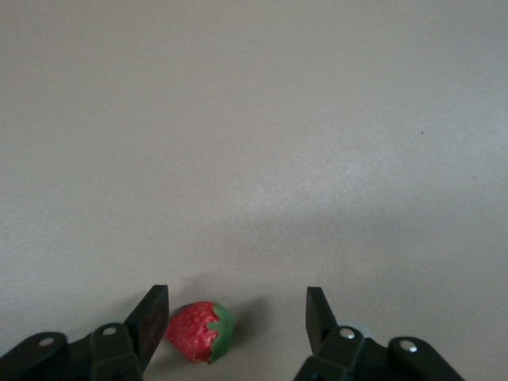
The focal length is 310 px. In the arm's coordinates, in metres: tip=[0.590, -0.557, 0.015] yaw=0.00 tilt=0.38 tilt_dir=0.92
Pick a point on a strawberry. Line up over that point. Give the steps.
Strawberry: at (198, 332)
Where the gripper would land: (231, 305)
Error right in the image ≈ -0.020 m
Error up in the image ≈ -0.009 m
Image right, in the arm's axes = (cos(yaw), sin(yaw)) = (cos(0.00), sin(0.00)) = (1.000, 0.000)
Image up, in the arm's axes = (-sin(yaw), cos(yaw)) = (0.000, 1.000)
Move = error right × image right + error up × image up = -0.020 × (1.000, 0.000) + (-0.009) × (0.000, 1.000) = (-0.020, -0.009) m
Target = tip + move = (0.590, -0.557) + (-0.020, -0.009) = (0.570, -0.566) m
Length of the move = √((-0.020)² + (-0.009)²) = 0.022 m
Already lined up (within 0.02 m)? 0.022 ≥ 0.02, so no
